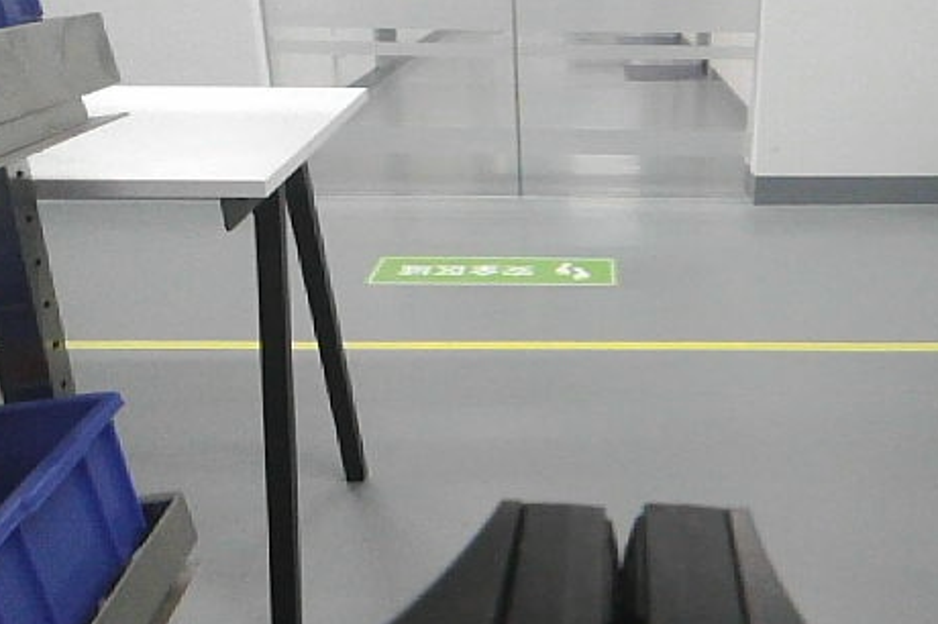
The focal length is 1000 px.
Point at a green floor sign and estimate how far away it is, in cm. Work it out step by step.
Pixel: (394, 270)
Endpoints: (374, 271), (614, 271)
Span in pixels = 614 − 374 = 240 px
Real span ≈ 73.0 cm
Depth = focal length × real span / span in pixels = 1000 × 73.0 / 240 = 304.2 cm
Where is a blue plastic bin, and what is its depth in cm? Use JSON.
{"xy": [60, 525], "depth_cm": 95.1}
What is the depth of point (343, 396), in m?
1.844
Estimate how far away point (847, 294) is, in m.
2.965
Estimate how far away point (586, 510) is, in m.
0.113
